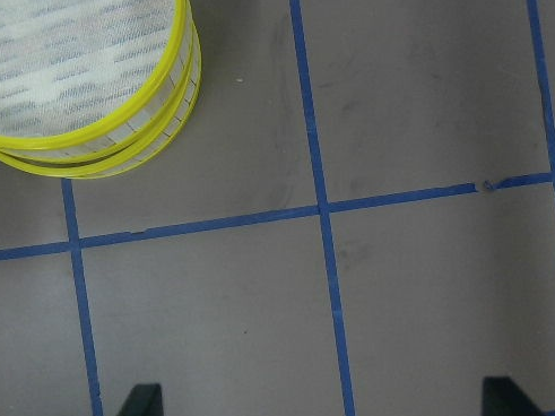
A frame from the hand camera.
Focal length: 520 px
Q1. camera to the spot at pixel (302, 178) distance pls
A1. 0.514 meters.

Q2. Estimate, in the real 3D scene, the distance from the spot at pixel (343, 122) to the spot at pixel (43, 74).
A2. 0.270 meters.

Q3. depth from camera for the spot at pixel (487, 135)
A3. 0.517 meters.

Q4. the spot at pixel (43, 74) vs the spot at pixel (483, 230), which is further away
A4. The spot at pixel (483, 230).

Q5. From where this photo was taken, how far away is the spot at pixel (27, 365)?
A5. 0.512 meters.

